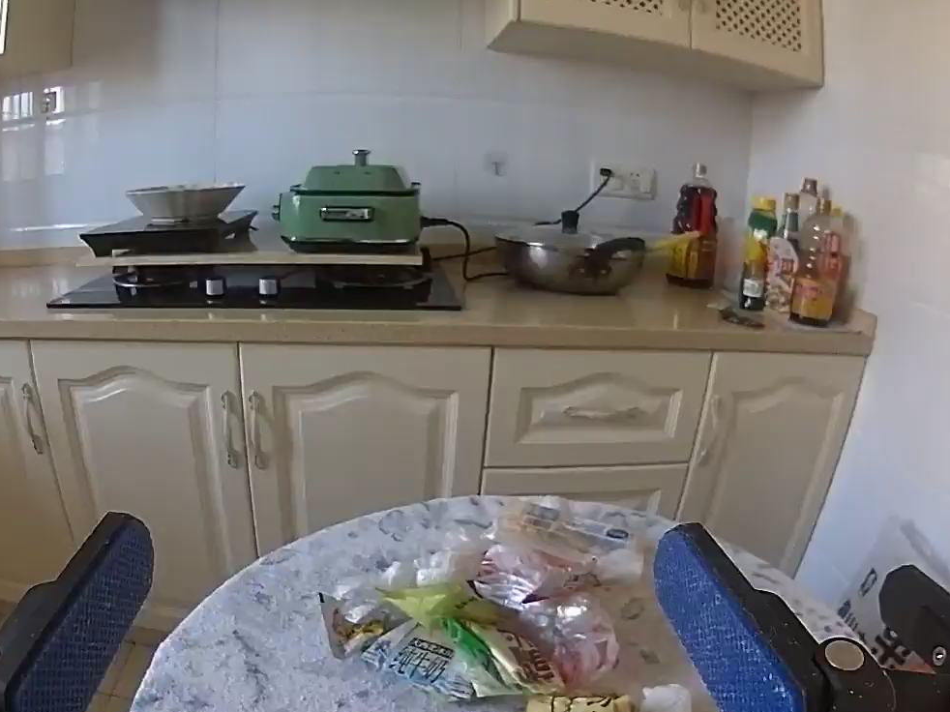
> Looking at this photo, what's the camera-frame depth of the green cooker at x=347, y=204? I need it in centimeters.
About 94.2cm from the camera.
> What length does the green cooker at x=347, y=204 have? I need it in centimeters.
It measures roughly 23.8cm.
